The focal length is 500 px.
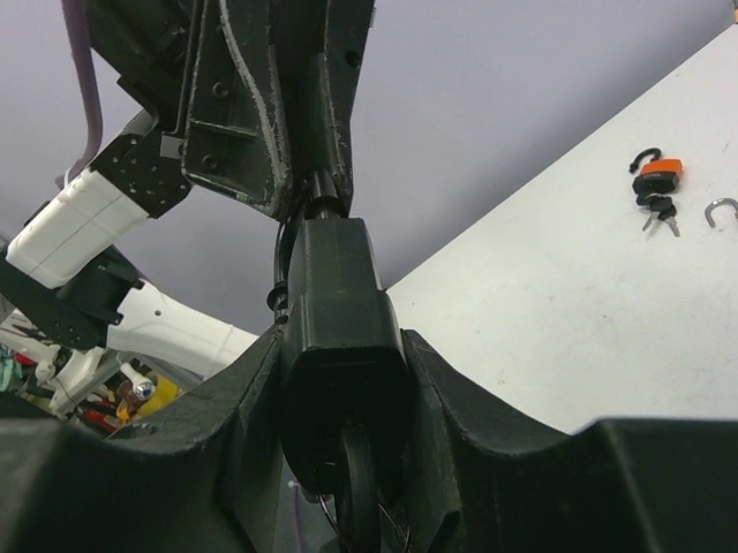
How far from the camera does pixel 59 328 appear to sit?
47.9 centimetres

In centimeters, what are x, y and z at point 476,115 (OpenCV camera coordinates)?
(16.2, -24.3, 75.9)

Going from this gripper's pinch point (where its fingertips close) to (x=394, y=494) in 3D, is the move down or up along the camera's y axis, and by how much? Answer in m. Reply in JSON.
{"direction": "down", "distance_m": 0.035}

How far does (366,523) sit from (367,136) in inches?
27.05

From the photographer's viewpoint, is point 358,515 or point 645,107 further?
point 645,107

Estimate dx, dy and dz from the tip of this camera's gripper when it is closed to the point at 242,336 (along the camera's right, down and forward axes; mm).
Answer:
(-131, 48, 397)

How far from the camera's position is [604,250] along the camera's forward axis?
1.974 feet

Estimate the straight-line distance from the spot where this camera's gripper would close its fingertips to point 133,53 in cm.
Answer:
22.4

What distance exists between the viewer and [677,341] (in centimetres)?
47.7

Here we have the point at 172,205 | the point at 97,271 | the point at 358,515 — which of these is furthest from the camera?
the point at 97,271

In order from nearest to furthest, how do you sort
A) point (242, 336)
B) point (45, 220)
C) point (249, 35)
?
point (249, 35) < point (45, 220) < point (242, 336)

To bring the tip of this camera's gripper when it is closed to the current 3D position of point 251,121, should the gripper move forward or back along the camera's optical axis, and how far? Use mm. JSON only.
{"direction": "forward", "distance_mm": 44}

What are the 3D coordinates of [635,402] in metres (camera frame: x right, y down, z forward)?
(0.244, 0.116, 0.463)

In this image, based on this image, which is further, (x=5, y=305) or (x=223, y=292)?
(x=5, y=305)

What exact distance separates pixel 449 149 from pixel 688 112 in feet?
1.045

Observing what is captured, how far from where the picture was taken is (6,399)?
88.61 inches

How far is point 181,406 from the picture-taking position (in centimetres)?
8.6

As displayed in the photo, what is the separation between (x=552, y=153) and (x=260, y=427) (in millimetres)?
822

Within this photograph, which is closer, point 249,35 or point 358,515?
point 358,515

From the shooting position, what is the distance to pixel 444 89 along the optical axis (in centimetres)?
72.9

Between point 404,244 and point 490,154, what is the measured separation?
19.8 cm

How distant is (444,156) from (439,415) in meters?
0.731

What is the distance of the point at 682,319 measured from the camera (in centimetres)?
48.7

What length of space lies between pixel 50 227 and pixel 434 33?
0.542m

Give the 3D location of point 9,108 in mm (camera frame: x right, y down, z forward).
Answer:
(-448, -209, 602)

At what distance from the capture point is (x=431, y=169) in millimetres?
785

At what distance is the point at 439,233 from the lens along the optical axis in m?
0.843
